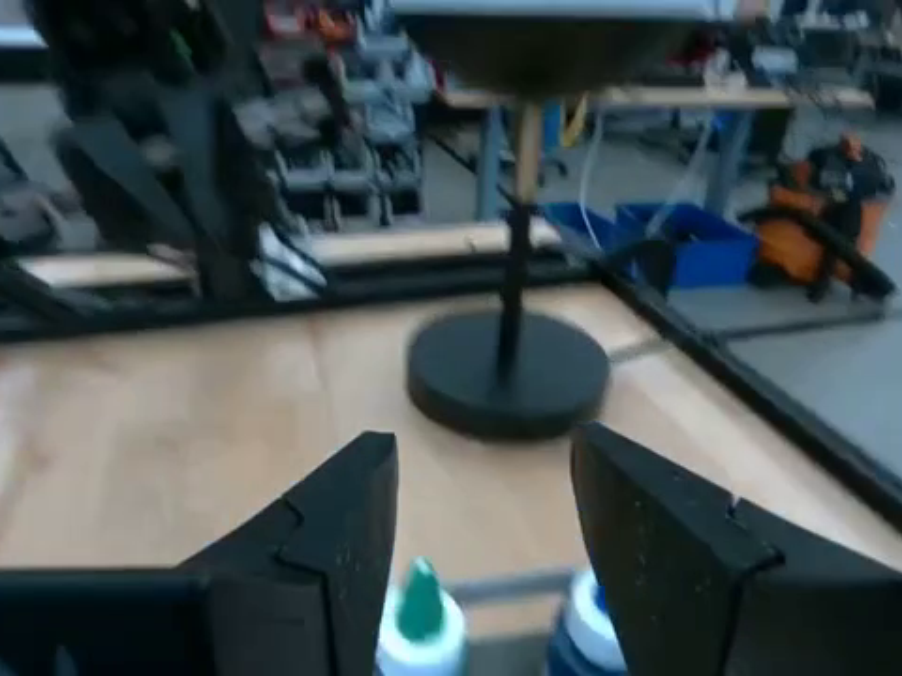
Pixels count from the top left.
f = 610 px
What is the distance that the fingertips are from the green-tipped located at 421,611?
Answer: 3.5 inches.
